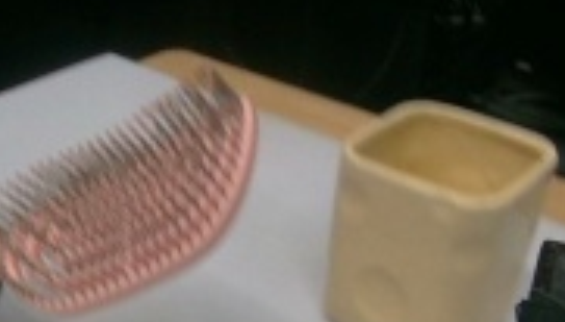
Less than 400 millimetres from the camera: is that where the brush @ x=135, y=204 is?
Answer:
Yes
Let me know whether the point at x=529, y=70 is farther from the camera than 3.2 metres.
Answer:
No
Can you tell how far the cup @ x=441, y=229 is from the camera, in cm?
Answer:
30.9 centimetres
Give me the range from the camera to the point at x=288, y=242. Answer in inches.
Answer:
17.8 inches
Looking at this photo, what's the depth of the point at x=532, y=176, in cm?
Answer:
32.3 centimetres
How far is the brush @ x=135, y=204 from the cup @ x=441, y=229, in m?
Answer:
0.140 metres
